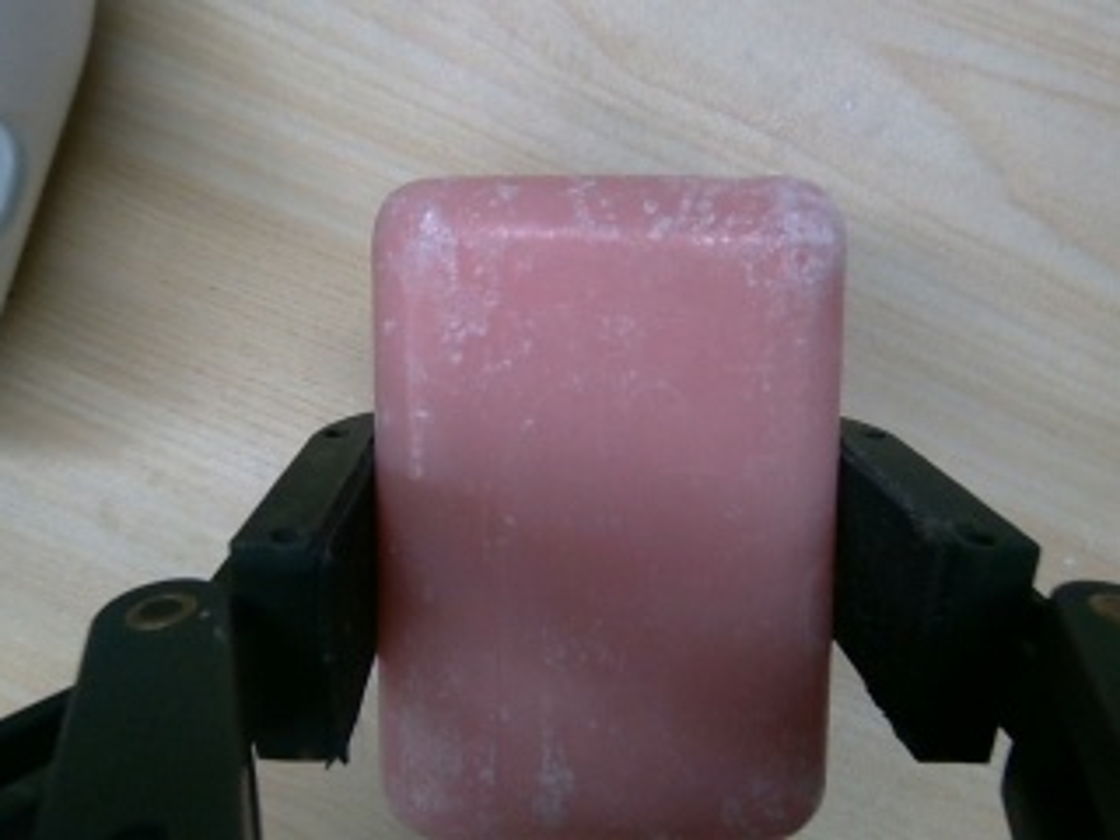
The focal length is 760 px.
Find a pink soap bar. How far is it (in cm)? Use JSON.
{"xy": [610, 306], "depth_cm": 7.9}
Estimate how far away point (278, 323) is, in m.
0.150
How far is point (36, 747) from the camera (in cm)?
6.3
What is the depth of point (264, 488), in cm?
15.3
